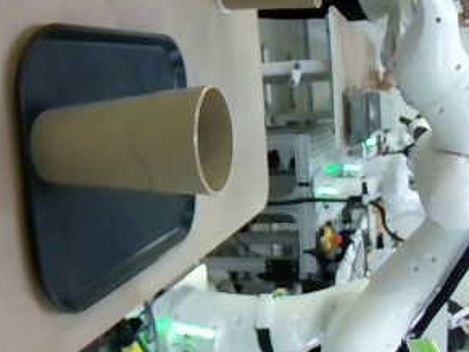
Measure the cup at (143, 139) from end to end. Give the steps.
Real size ≈ 17.2 cm
Opposite edges: (29, 139), (231, 139)
Size in pixels = 231 - 29 = 202 px
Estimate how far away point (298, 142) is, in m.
2.597
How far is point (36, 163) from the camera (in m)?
0.478
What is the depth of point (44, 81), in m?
0.505
